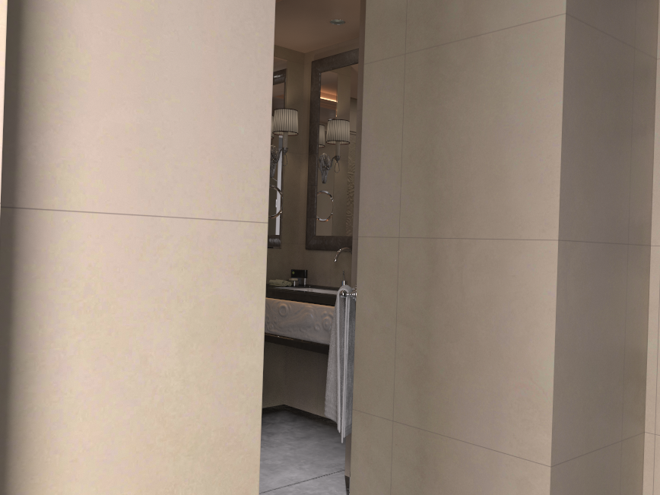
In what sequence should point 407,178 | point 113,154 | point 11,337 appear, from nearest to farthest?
point 11,337 → point 113,154 → point 407,178

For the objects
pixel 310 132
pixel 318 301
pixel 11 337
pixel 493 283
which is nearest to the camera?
pixel 11 337

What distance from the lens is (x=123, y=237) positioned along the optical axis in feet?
3.37

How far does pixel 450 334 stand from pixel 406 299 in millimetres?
215

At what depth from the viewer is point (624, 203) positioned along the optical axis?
7.03 feet

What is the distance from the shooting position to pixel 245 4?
45.9 inches

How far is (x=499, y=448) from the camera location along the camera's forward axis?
2005 mm

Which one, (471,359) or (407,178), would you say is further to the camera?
(407,178)

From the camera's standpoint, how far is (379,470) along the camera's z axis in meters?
2.37

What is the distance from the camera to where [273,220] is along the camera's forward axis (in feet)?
15.3

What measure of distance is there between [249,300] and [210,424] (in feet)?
0.72

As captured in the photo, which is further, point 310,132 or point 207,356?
point 310,132

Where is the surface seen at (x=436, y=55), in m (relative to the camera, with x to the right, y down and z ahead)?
(0.35, -0.63, 2.22)

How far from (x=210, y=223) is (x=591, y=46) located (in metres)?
1.40

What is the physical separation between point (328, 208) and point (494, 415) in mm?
2693

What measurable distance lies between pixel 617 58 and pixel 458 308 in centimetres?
92

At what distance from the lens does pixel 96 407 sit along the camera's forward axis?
1007mm

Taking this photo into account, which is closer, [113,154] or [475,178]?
[113,154]

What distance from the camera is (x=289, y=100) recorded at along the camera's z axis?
4.72m

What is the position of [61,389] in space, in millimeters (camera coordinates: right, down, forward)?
(-386, 204, 971)

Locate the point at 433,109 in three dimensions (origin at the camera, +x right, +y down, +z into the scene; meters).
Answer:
(0.34, -0.45, 2.23)

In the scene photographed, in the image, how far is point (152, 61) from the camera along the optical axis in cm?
105

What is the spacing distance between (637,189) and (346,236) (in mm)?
2387
